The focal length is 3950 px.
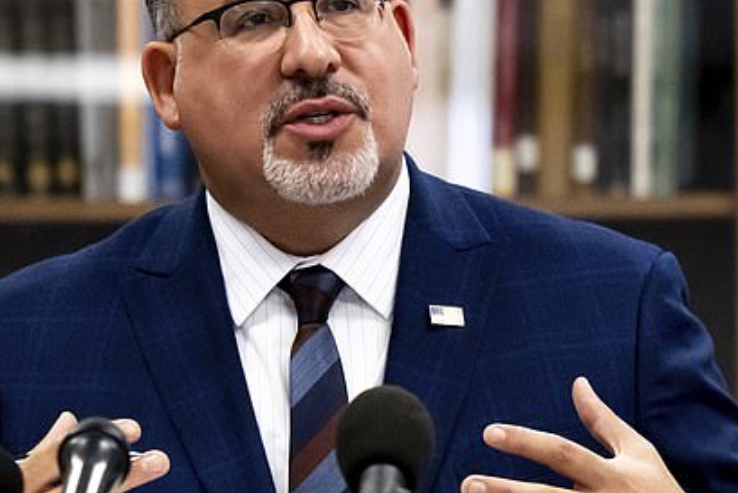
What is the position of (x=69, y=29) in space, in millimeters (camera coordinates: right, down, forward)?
(-483, -349, 6373)

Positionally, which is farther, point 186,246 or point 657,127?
point 657,127

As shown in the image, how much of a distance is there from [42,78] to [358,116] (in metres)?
2.37

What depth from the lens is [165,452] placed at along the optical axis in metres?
4.02

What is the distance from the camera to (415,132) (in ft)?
20.8

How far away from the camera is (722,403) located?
155 inches

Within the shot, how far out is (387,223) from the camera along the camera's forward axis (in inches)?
169

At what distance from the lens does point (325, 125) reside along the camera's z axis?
13.2 feet

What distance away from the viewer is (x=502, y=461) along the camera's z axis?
396 centimetres

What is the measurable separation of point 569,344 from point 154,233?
0.61m

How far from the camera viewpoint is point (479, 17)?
6.34 metres

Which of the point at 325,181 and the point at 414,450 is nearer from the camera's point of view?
the point at 414,450

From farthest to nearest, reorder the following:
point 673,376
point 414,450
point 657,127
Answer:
1. point 657,127
2. point 673,376
3. point 414,450

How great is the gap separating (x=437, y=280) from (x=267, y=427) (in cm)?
26

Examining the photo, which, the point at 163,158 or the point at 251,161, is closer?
the point at 251,161

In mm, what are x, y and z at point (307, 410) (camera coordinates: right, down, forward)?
(-62, 167, 4025)

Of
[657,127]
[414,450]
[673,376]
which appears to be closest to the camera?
[414,450]

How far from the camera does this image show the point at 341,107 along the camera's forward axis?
4.03 m

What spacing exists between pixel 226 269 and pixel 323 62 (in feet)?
1.21

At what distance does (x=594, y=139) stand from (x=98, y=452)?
375 centimetres

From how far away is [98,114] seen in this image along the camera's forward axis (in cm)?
635

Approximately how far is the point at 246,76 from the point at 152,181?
2190 millimetres

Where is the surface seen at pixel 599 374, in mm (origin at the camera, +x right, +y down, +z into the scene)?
(237, 131, 4060)
